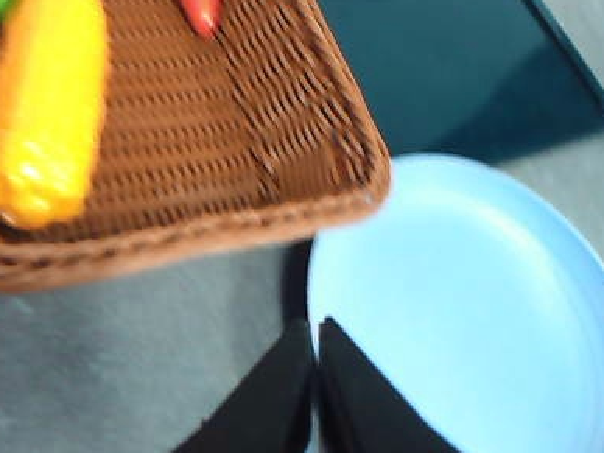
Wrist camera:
[request] Would a gripper entering from the right border of the photo reach the corn located at (44, 98) sooner than one entering from the left border?
[reply] No
[request] Hit the corn located at (44, 98) from its right side, as seen in the image: would it move toward the picture's middle?
[reply] No
